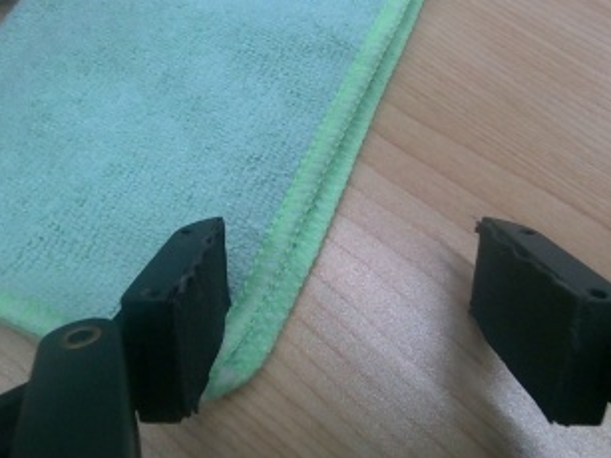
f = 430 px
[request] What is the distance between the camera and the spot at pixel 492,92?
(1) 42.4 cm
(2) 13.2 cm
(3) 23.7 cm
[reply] (2) 13.2 cm
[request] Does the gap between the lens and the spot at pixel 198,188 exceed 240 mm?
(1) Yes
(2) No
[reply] (2) No
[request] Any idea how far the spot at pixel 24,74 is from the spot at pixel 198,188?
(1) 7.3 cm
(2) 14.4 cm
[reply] (1) 7.3 cm
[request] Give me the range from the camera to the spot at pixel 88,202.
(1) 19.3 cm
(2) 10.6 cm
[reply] (2) 10.6 cm
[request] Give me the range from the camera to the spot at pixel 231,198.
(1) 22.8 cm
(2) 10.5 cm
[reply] (2) 10.5 cm
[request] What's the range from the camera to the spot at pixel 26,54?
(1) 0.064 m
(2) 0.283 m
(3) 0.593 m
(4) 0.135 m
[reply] (4) 0.135 m
